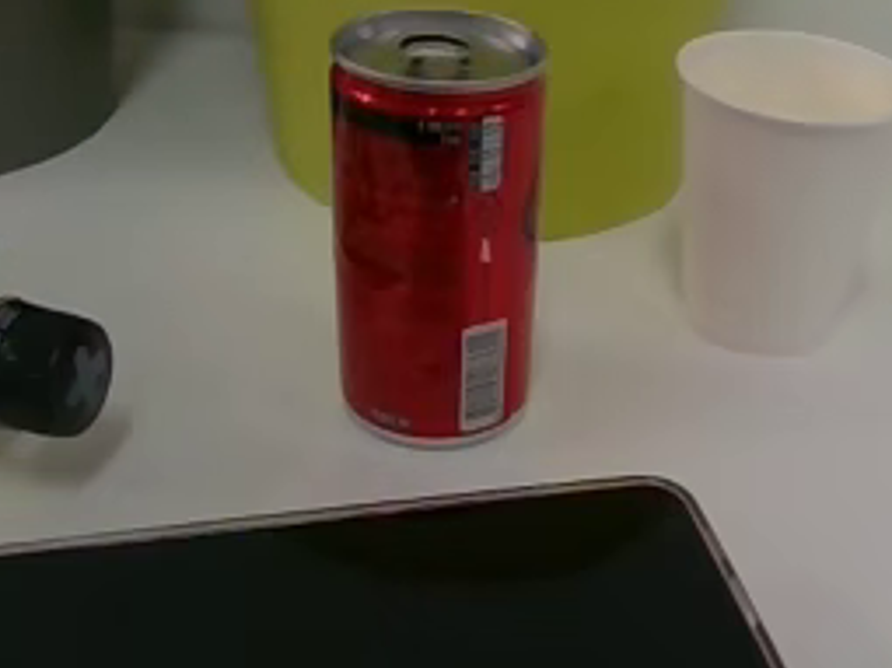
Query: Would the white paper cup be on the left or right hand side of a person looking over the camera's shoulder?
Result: right
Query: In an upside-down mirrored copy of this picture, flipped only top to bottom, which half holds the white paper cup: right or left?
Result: right
